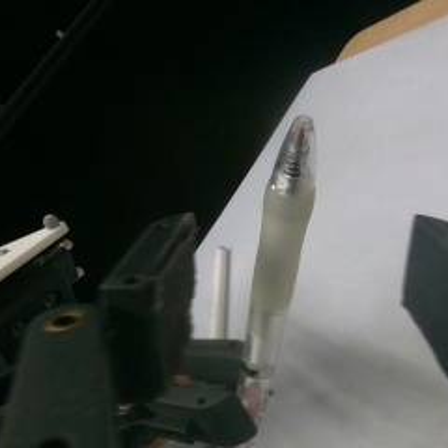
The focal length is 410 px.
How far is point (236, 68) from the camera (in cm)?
113.9
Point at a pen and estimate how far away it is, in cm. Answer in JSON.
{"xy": [290, 191], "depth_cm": 9.0}
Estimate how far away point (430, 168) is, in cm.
28.4
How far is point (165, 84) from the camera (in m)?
1.045
